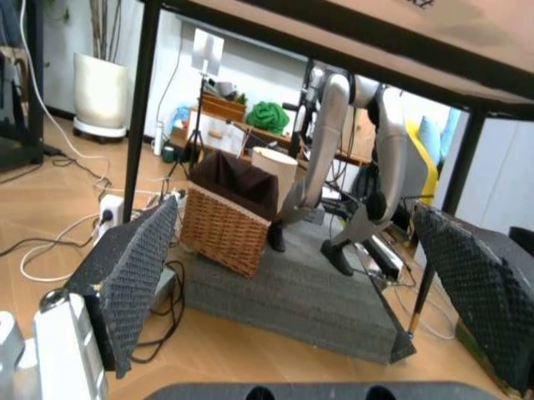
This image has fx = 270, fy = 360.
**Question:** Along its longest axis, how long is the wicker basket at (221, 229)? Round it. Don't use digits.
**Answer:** Twenty-nine centimetres

